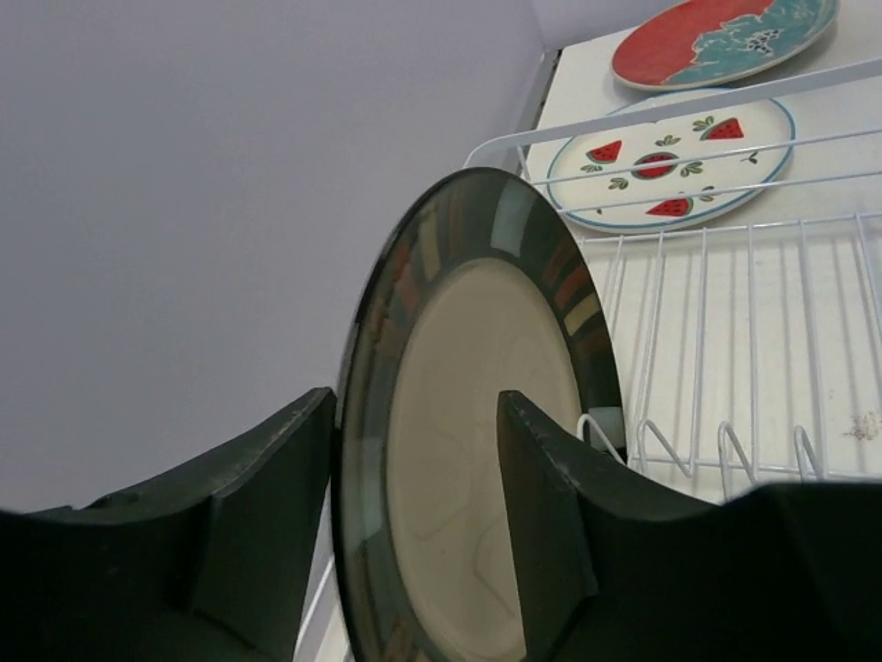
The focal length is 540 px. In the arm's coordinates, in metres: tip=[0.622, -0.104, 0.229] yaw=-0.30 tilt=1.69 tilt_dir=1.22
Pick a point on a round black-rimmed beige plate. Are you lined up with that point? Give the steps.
Round black-rimmed beige plate: at (478, 306)
Going straight down, the gripper lands at: (415, 400)
Offset right in the picture ≈ 0.013 m
Offset up in the picture ≈ 0.060 m
Picture right, in the arm's axes = (cos(yaw), sin(yaw)) = (cos(-0.30), sin(-0.30)) = (0.955, -0.296)
Picture up, in the arm's axes = (-sin(yaw), cos(yaw)) = (0.296, 0.955)
Move = offset right × picture right + offset up × picture up = 0.013 × (0.955, -0.296) + 0.060 × (0.296, 0.955) = (0.030, 0.053) m
New position = tip + move = (0.622, -0.104) + (0.030, 0.053) = (0.652, -0.051) m
Length of the move = √(0.030² + 0.053²) = 0.061 m
Lined up (within 0.02 m)? 0.061 ≥ 0.02, so no
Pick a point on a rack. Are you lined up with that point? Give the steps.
Rack: at (746, 317)
Going straight down, the gripper lands at: (415, 400)
Offset right in the picture ≈ 0.142 m
Offset up in the picture ≈ 0.170 m
Picture right, in the arm's axes = (cos(yaw), sin(yaw)) = (cos(-0.30), sin(-0.30)) = (0.955, -0.296)
Picture up, in the arm's axes = (-sin(yaw), cos(yaw)) = (0.296, 0.955)
Move = offset right × picture right + offset up × picture up = 0.142 × (0.955, -0.296) + 0.170 × (0.296, 0.955) = (0.186, 0.120) m
New position = tip + move = (0.622, -0.104) + (0.186, 0.120) = (0.808, 0.016) m
Length of the move = √(0.186² + 0.120²) = 0.221 m
Lined up (within 0.02 m)? 0.221 ≥ 0.02, so no
